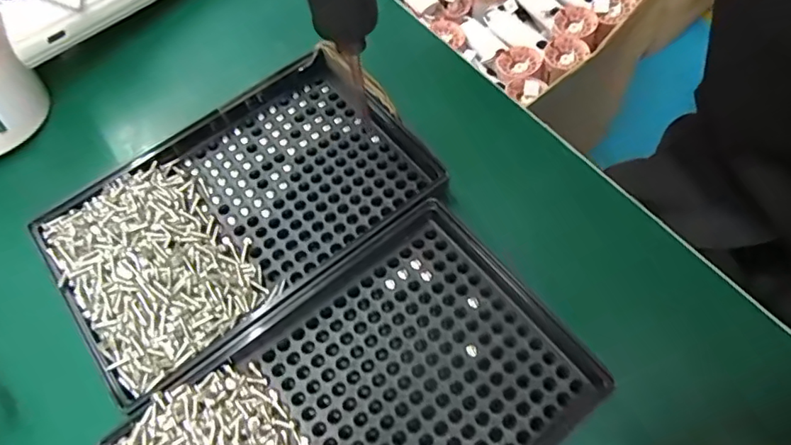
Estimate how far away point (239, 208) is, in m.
0.193
